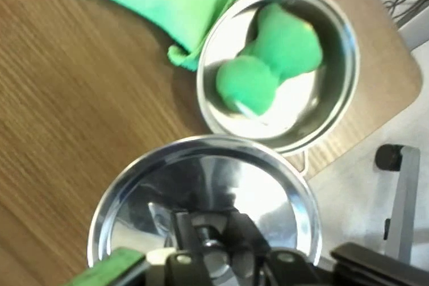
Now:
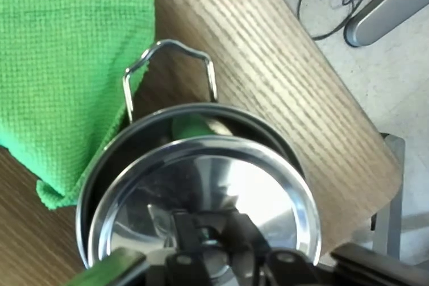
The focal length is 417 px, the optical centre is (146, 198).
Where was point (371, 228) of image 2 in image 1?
[384, 237]
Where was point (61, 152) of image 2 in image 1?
[195, 26]
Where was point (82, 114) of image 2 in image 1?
[211, 3]
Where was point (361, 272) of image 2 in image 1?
on the gripper
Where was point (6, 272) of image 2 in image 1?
[130, 130]
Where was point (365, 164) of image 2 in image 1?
[396, 72]
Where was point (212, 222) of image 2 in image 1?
moved
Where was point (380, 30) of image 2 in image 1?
hidden
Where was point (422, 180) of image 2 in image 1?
out of view
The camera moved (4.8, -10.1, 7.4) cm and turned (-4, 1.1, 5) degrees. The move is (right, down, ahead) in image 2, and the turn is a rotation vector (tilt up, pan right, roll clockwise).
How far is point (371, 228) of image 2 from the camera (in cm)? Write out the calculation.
Match in image 1: (384, 237)
Lens distortion: small
With the camera's turn undone = (384, 237) rotated by (4, -1.1, -5) degrees = (374, 187)
Shift in y = 187 - 228 = -41 px
Pixels from centre = 187 - 198 = -11 px
Depth = (focal length * move down - pixels from centre * move ahead) / shift = (417 * (-10.1) - (-11) * 7.4) / (-41) = (-4211.7 - (-81.4)) / (-41) = -4130.3 / (-41) = 100.7 cm
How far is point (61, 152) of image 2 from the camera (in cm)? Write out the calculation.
Match in image 1: (195, 26)
Lens distortion: small
With the camera's turn undone = (195, 26) rotated by (4, -1.1, -5) degrees = (171, -12)
Shift in y = -12 - 152 = -164 px
Pixels from centre = -12 - 198 = -210 px
Depth = (focal length * move down - pixels from centre * move ahead) / shift = (417 * (-10.1) - (-210) * 7.4) / (-164) = (-4211.7 - (-1554)) / (-164) = -2657.7 / (-164) = 16.2 cm
